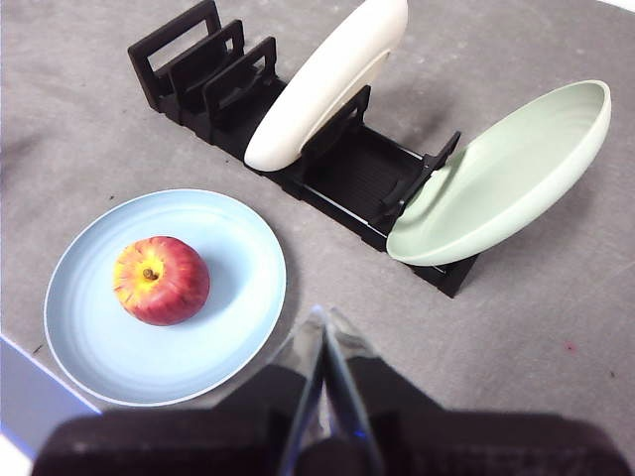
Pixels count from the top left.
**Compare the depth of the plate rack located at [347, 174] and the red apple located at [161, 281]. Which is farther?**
the plate rack

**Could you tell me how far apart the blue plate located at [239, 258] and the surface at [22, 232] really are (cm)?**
about 21.4 cm

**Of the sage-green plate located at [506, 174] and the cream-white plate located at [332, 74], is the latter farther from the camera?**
no

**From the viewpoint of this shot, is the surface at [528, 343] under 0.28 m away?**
no

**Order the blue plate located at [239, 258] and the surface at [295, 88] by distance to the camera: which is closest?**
the surface at [295, 88]

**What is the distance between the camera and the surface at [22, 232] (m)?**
about 0.433 m

